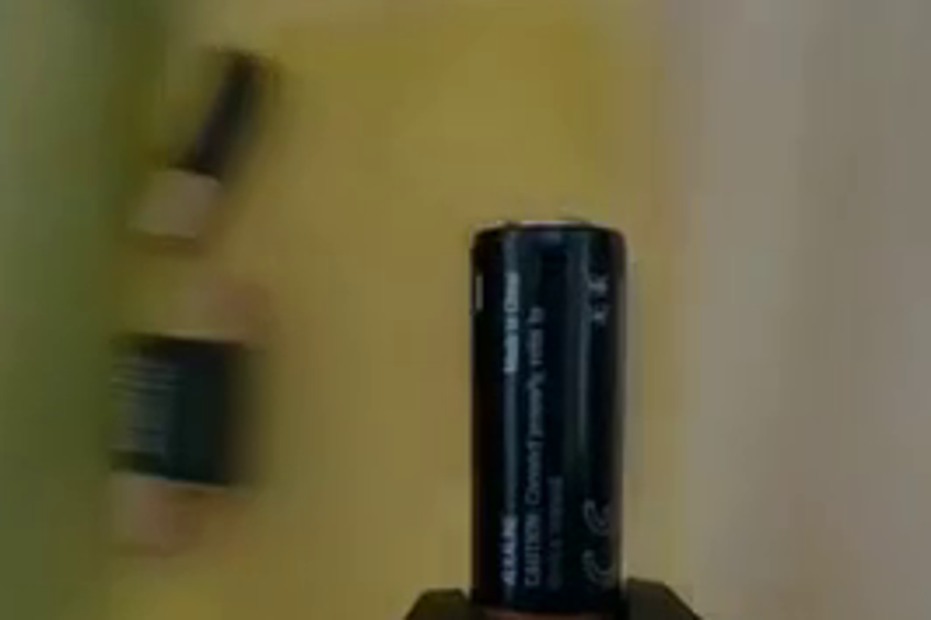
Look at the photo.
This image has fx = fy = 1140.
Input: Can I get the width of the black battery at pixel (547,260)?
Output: Approximately 0.5 in
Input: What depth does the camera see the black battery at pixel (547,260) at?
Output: Approximately 3.8 in
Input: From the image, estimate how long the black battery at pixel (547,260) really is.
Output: Approximately 1.3 in
